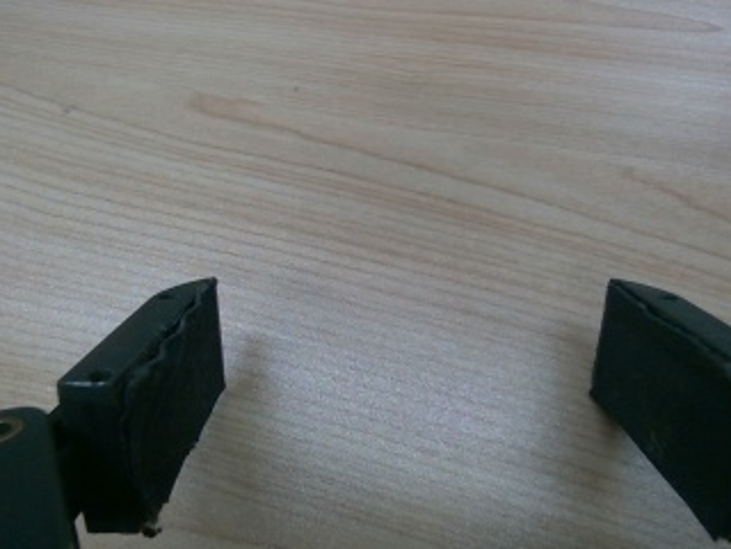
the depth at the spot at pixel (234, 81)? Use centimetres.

14.2 centimetres

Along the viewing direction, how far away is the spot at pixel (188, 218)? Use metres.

0.123 metres

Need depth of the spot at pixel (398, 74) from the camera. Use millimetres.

141 millimetres

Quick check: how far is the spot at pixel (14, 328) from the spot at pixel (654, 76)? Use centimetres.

17.6 centimetres

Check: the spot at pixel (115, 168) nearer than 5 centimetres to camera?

no

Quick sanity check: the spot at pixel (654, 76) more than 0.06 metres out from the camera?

yes

